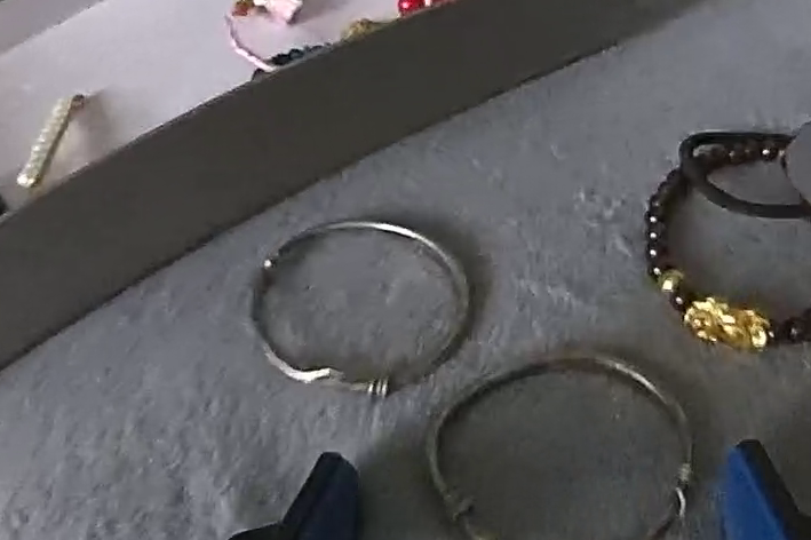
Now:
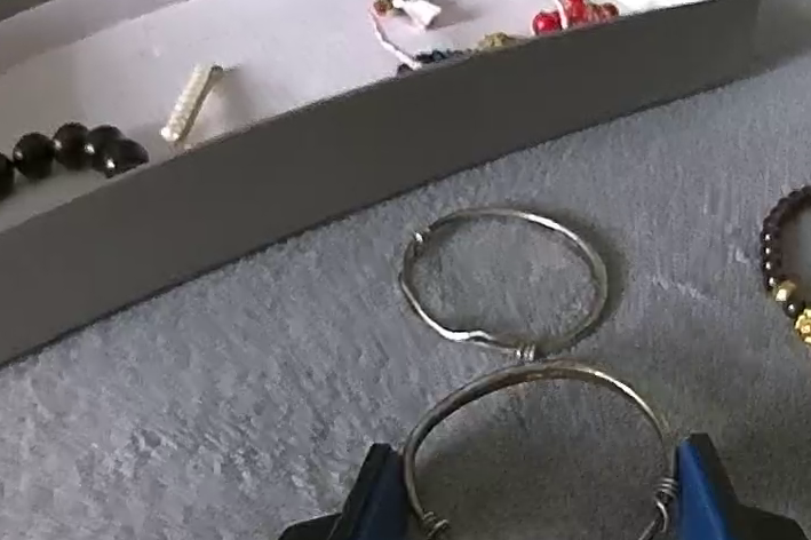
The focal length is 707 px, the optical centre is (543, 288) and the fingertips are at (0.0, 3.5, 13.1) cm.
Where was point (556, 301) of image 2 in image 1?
[414, 322]
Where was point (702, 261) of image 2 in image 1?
[578, 256]
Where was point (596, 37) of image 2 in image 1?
[462, 12]
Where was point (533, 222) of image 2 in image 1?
[390, 233]
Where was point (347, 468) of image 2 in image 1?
[203, 533]
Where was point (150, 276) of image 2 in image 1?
[15, 335]
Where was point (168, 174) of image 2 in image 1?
[26, 222]
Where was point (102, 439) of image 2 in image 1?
out of view
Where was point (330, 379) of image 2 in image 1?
[182, 434]
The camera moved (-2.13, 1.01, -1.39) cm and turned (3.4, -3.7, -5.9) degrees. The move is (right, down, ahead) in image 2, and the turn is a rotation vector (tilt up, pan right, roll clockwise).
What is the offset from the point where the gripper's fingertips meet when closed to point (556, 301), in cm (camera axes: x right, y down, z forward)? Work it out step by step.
In image 1: (414, 322)
Lens distortion: small
Without the rotation = (414, 322) rotated by (-3.4, 3.7, 5.9) degrees = (455, 353)
Parallax in x = 455 - 556 = -101 px
Pixels from centre = 455 - 543 = -88 px
Depth = (focal length * move right - pixels from centre * move ahead) / parallax = (707 * (-2.13) - (-88) * (-1.39)) / (-101) = (-1505.91 - 122.32) / (-101) = -1628.23 / (-101) = 16.1 cm
Right of the camera = (x - centre x) * depth / focal length = (556 - 543) * 16.1 / 707 = 0.3 cm
Down from the camera = (y - centre y) * depth / focal length = (301 - 288) * 16.1 / 707 = 0.3 cm
Offset = (right, down, depth) - fingertips = (0.3, 0.3, 16.1) - (0.0, 3.5, 13.1) = (0.3, -3.2, 3.0) cm
Between the fingers? no
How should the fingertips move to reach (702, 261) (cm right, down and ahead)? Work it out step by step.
In image 1: (578, 256)
Lens distortion: small
Without the rotation = (578, 256) rotated by (-3.4, 3.7, 5.9) degrees = (625, 304)
Parallax in x = 625 - 702 = -77 px
Pixels from centre = 625 - 543 = 82 px
Depth = (focal length * move right - pixels from centre * move ahead) / parallax = (707 * (-2.13) - 82 * (-1.39)) / (-77) = (-1505.91 - (-113.98)) / (-77) = -1391.93 / (-77) = 18.1 cm
Right of the camera = (x - centre x) * depth / focal length = (702 - 543) * 18.1 / 707 = 4.1 cm
Down from the camera = (y - centre y) * depth / focal length = (261 - 288) * 18.1 / 707 = -0.7 cm
Offset = (right, down, depth) - fingertips = (4.1, -0.7, 18.1) - (0.0, 3.5, 13.1) = (4.1, -4.2, 5.0) cm
Between the fingers? no
